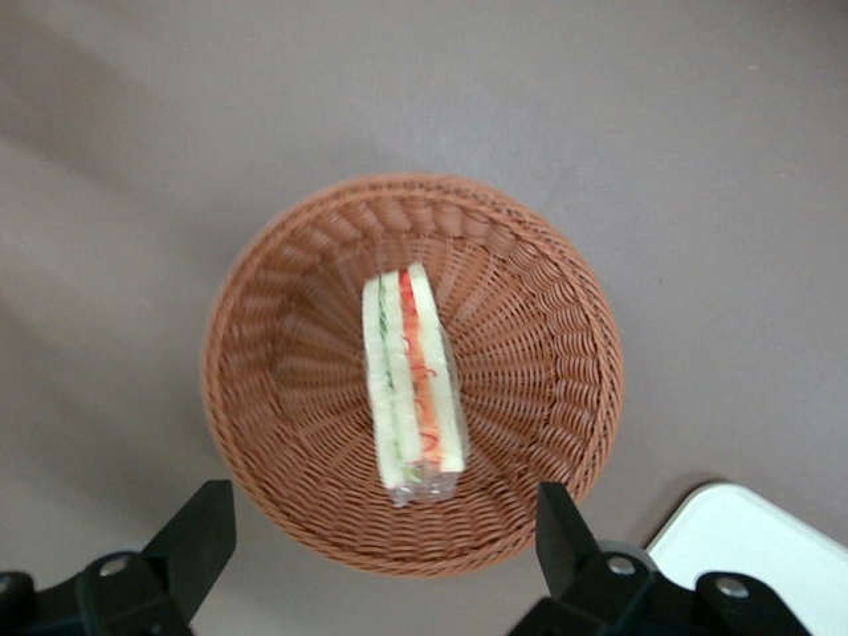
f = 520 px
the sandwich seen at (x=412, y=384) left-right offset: 0.4 cm to the right
